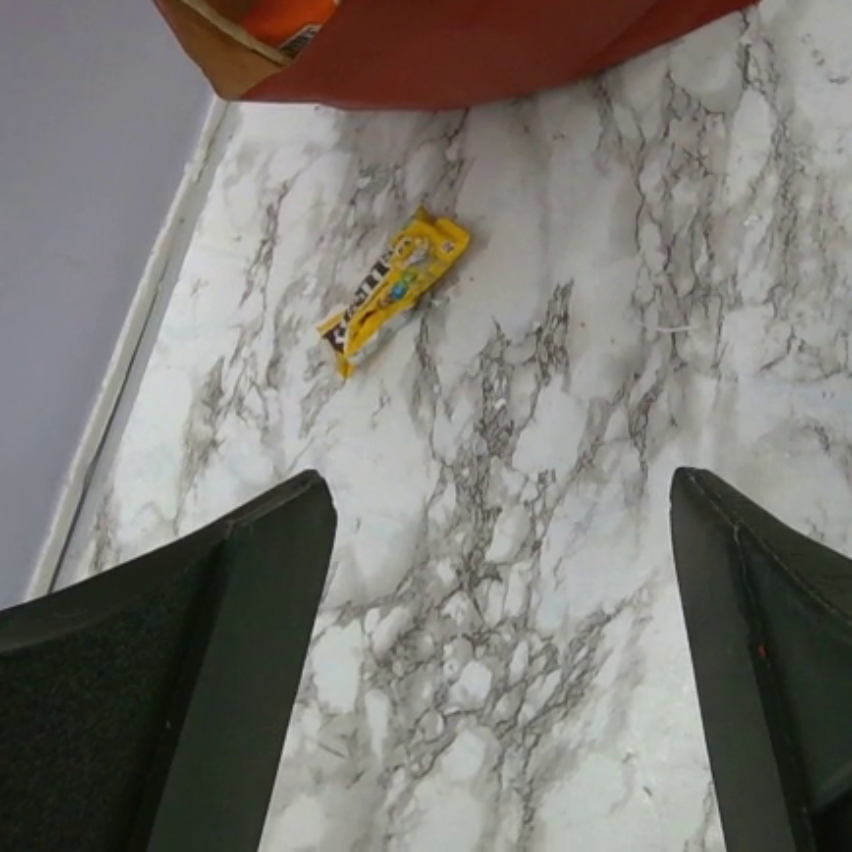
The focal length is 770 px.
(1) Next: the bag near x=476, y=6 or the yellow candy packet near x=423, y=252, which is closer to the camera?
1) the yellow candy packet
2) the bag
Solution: 2)
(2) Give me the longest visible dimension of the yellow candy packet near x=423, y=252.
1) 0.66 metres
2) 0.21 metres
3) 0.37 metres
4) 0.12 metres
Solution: 4)
